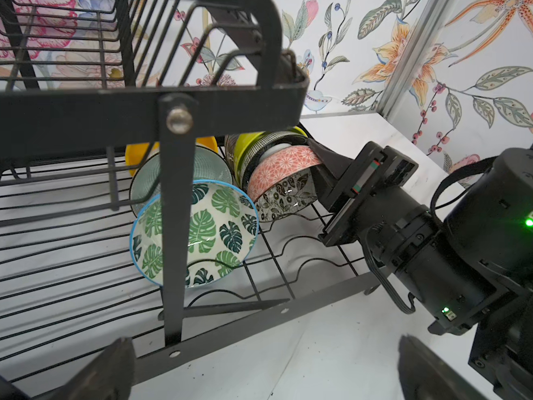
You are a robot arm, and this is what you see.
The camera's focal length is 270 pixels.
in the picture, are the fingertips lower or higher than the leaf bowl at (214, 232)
Lower
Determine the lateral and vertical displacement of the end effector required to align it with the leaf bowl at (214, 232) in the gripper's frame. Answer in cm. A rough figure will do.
Left by 6 centimetres, down by 9 centimetres
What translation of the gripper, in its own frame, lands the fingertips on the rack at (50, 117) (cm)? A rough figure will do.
Left by 6 centimetres, up by 7 centimetres, forward by 1 centimetre
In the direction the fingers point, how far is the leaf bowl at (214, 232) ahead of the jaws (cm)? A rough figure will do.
Approx. 21 centimetres
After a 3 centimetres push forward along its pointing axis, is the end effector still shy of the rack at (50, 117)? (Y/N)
N
